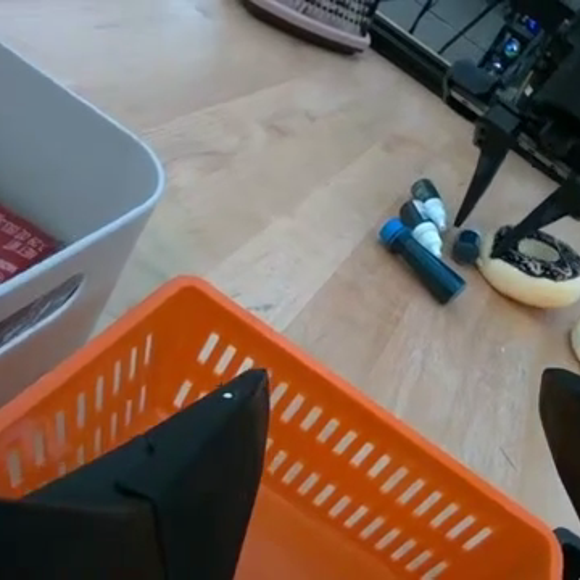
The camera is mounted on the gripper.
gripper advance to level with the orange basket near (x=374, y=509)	53 millimetres
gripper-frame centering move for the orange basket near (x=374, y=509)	left: 3 millimetres, down: 81 millimetres
